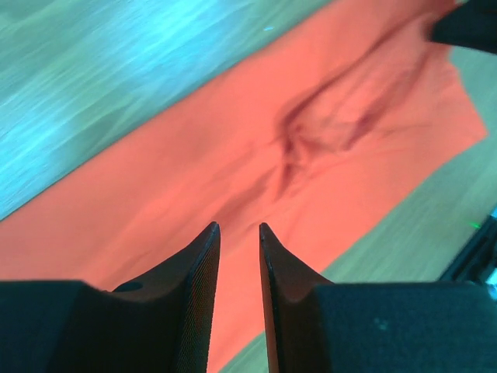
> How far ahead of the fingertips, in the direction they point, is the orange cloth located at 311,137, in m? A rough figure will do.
0.10 m
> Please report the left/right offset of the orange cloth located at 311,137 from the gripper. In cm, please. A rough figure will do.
right: 5 cm
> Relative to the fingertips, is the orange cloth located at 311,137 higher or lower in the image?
higher
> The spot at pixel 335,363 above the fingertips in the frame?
no
